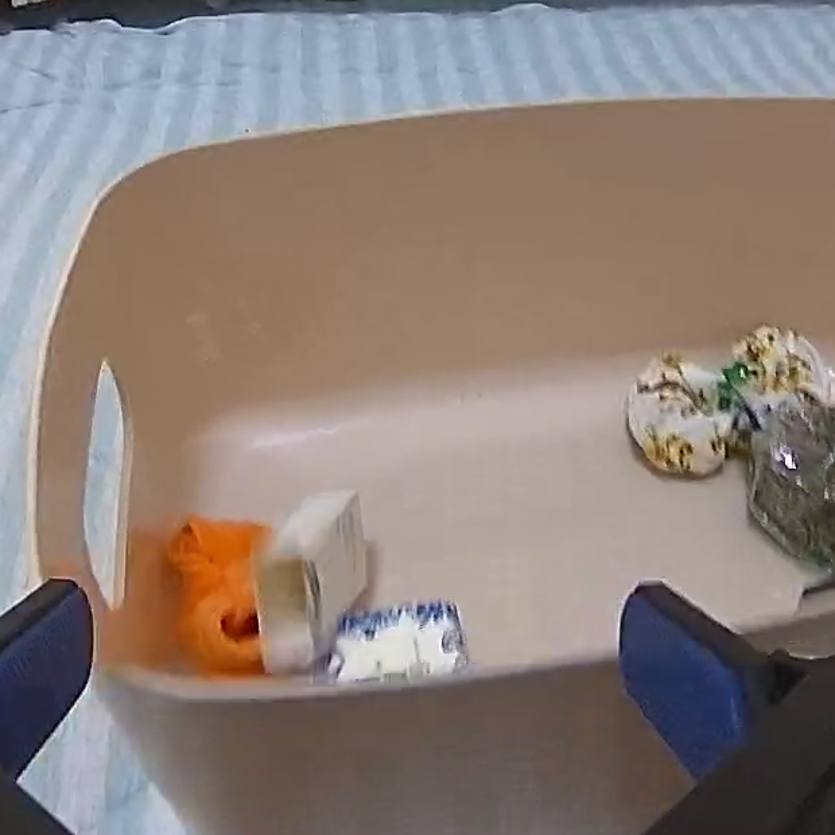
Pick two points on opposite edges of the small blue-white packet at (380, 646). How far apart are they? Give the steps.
Physical span ≈ 3.7 cm
Edges: (330, 654), (463, 634)
Span in the image = sqrt((463 - 330)^2 + (654 - 634)^2) = 134 px
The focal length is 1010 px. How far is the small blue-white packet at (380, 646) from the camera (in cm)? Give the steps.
Depth = focal length * physical span / span in the image = 1010 * 3.7 / 134 = 27.9 cm
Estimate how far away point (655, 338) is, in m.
0.372
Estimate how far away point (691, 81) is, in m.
0.584
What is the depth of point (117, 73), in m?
0.589
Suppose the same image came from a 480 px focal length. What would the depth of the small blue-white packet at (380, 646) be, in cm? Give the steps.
Depth = focal length * physical span / span in the image = 480 * 3.7 / 134 = 13.3 cm
